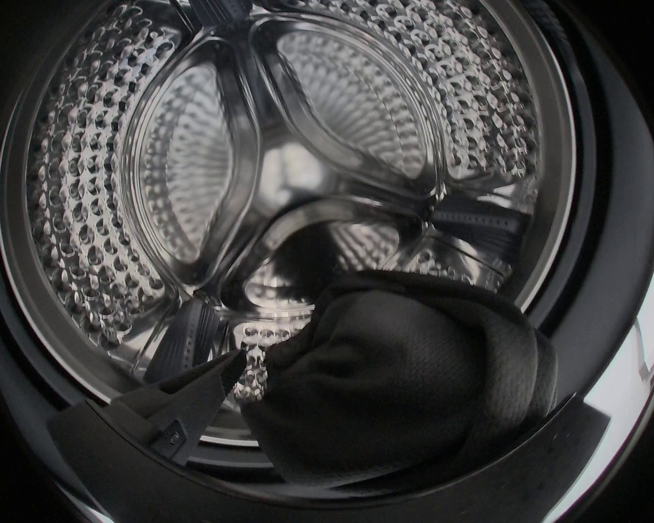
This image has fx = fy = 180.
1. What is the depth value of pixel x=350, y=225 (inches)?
8.3
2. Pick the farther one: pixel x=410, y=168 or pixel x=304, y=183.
pixel x=410, y=168
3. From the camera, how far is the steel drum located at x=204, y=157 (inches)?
6.0
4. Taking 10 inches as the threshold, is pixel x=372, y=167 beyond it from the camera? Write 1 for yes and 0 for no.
0
